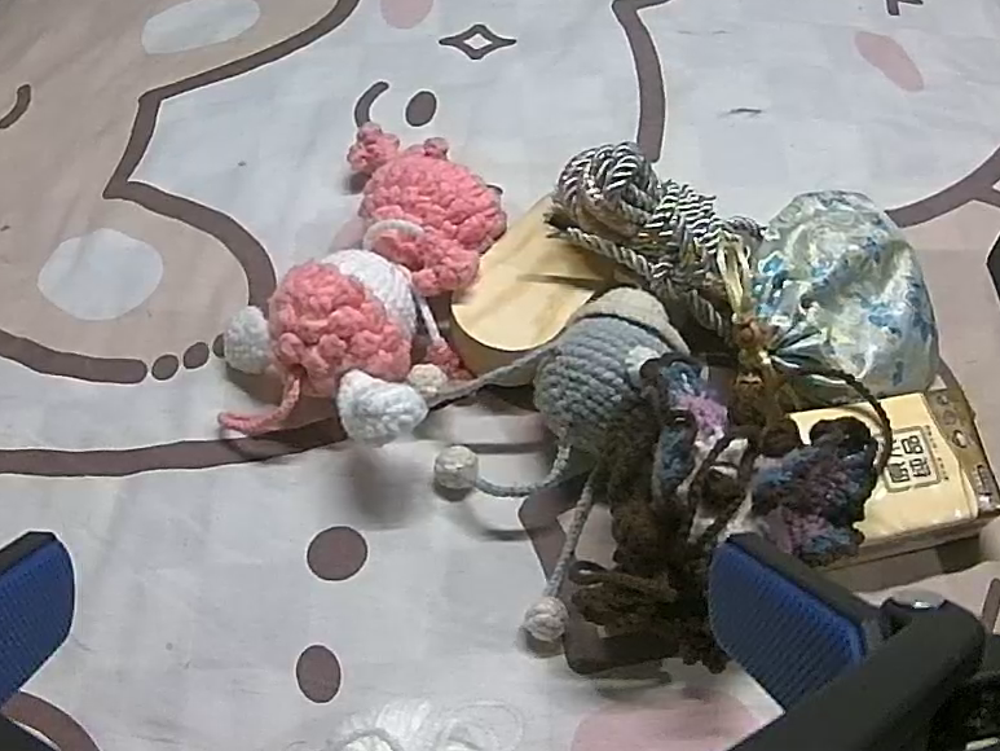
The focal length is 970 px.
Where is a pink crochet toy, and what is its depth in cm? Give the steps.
Position in the image: (346, 321)
Edge pixels: (302, 264), (459, 369)
Apparent size = √((459 - 302)² + (369 - 264)²) = 189 px
Real size ≈ 7.0 cm
Distance = focal length × real size / apparent size = 970 × 7.0 / 189 = 35.9 cm
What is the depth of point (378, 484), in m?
0.350
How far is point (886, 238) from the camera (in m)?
0.342
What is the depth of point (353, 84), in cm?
46.8
